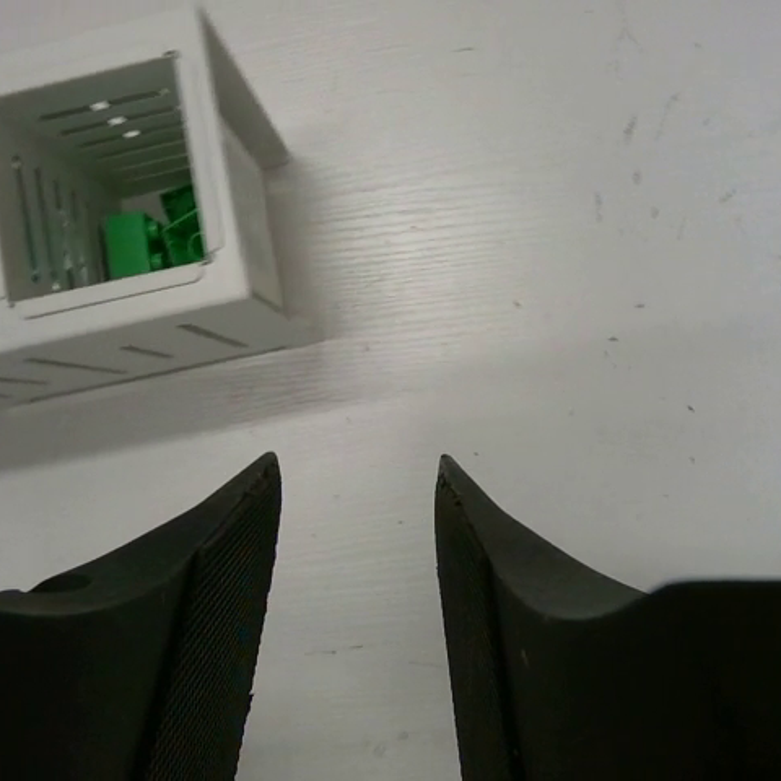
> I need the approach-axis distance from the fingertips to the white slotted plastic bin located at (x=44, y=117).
Approximately 15.4 cm.
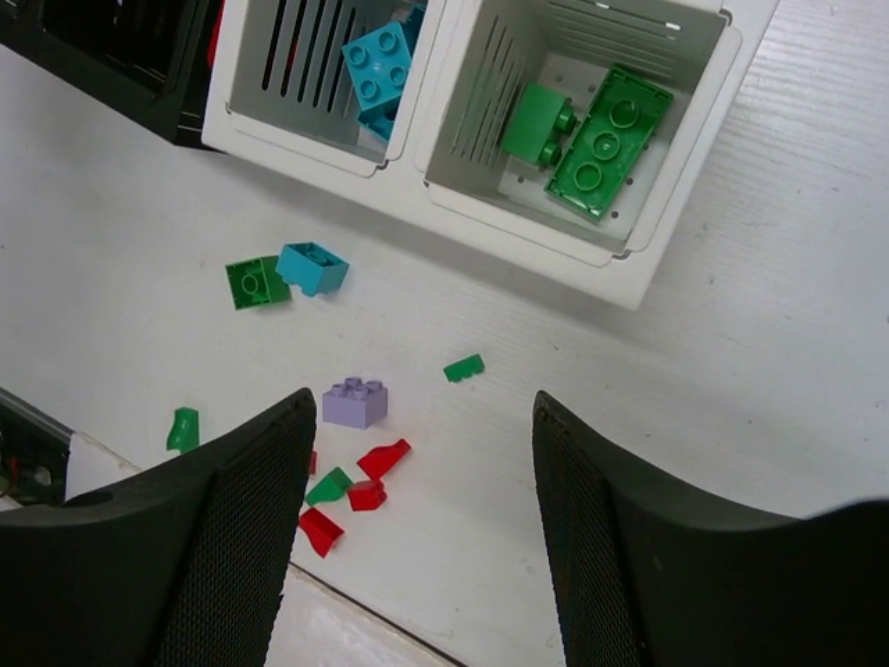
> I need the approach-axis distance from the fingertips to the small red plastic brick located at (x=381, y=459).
Approximately 8.9 cm.
